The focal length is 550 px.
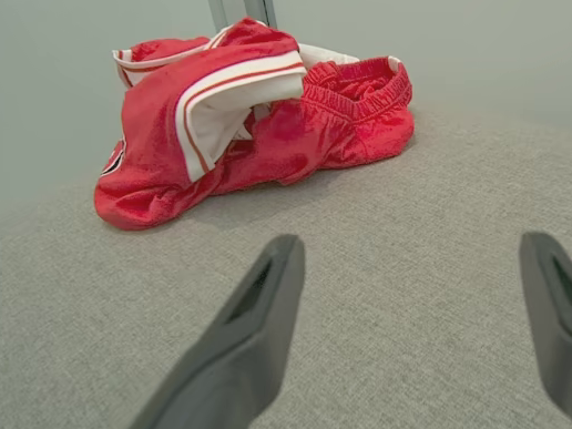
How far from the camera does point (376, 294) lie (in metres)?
0.285

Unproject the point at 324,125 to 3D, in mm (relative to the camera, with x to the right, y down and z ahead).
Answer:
(27, -62, 384)

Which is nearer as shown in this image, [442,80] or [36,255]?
[36,255]

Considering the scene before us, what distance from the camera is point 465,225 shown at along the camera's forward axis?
0.319m

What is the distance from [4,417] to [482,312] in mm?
238

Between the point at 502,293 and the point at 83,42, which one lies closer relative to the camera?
the point at 502,293

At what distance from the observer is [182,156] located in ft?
1.230

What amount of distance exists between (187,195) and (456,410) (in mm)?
250

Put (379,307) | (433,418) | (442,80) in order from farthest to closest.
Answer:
(442,80) > (379,307) > (433,418)

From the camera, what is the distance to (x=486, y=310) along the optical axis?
0.255 meters

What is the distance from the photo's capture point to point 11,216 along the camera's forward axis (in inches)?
19.01

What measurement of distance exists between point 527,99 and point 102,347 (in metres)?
0.682

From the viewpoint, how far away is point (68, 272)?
38.2 cm

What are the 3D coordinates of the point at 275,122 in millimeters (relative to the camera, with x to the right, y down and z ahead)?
(-6, -62, 381)

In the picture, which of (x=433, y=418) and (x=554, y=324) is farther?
(x=433, y=418)

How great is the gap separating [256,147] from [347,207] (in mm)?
76

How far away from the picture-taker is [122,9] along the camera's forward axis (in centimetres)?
102.7

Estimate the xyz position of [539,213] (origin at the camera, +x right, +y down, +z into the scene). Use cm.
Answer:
(15.4, 0.0, 31.4)

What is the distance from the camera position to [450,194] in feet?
1.157

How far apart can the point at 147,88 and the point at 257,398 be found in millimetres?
341

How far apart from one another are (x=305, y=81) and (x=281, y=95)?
0.095 meters

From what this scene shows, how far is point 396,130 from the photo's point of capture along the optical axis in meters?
0.423

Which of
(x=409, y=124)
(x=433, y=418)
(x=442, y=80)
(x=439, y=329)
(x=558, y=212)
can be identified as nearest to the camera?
(x=433, y=418)
